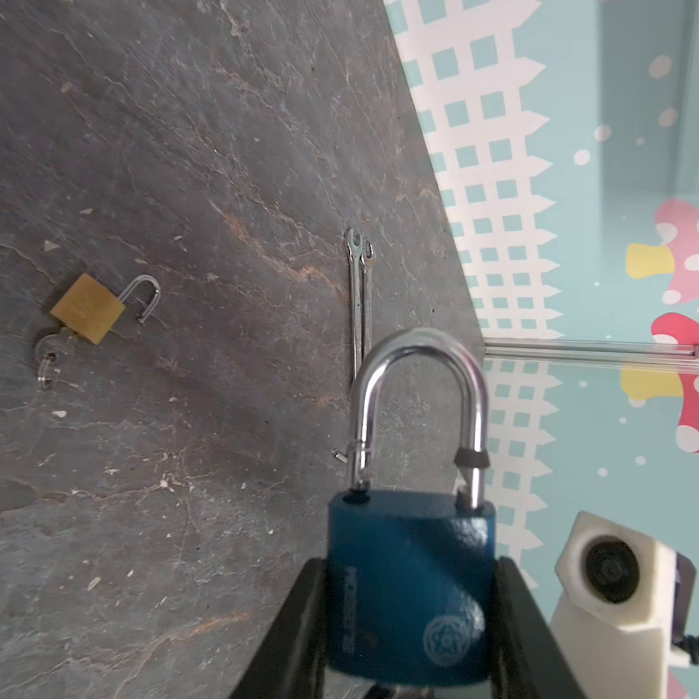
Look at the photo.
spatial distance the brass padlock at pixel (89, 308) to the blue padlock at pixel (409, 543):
8.0 inches.
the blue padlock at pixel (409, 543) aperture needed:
1.4 inches.
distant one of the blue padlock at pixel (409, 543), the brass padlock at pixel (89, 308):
The brass padlock.
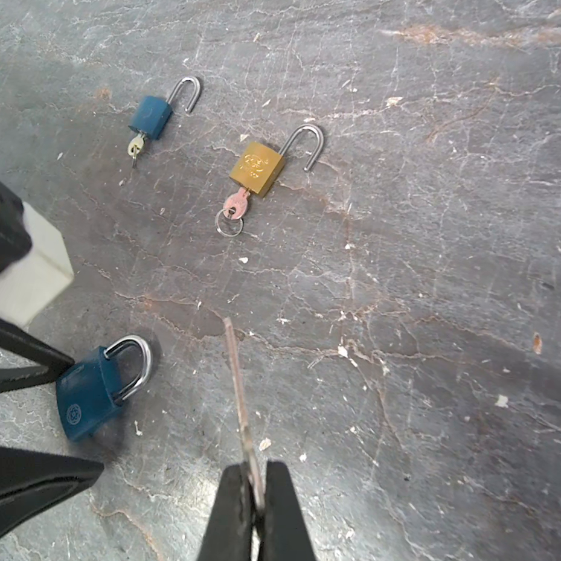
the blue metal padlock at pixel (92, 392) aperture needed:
1.3 inches.
